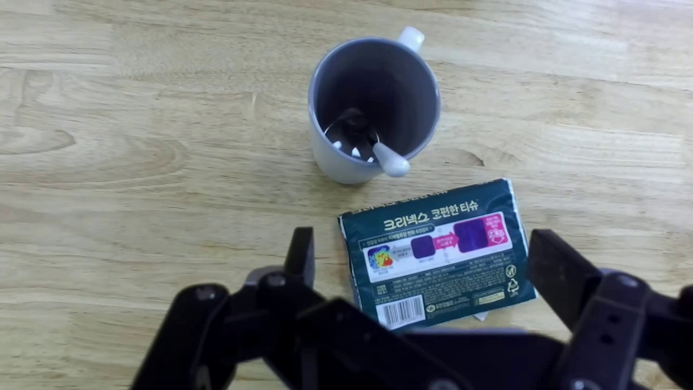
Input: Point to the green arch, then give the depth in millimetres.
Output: I'd need a view that shows the green arch, and this one doesn't.
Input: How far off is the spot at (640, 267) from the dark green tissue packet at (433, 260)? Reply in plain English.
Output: About 225 millimeters apart.
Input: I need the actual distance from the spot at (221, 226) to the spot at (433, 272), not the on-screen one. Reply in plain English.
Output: 188 millimeters or so.
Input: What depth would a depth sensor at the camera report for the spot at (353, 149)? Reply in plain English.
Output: Looks like 365 millimeters.
